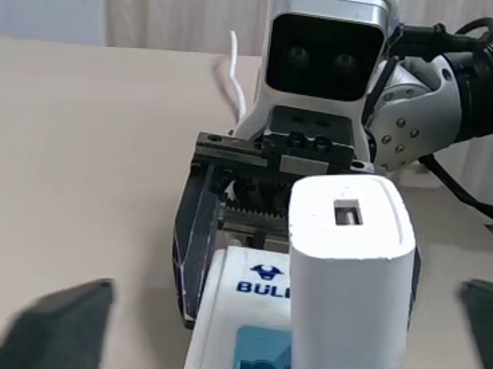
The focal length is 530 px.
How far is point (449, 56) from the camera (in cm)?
29.3
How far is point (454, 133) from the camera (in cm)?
30.3
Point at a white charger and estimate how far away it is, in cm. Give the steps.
Position in the image: (350, 302)
Edge pixels: (291, 307), (410, 307)
Span in the image = 410 − 291 = 119 px
True span ≈ 2.4 cm
Distance = focal length × true span / span in the image = 530 × 2.4 / 119 = 10.7 cm
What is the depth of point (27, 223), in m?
0.25
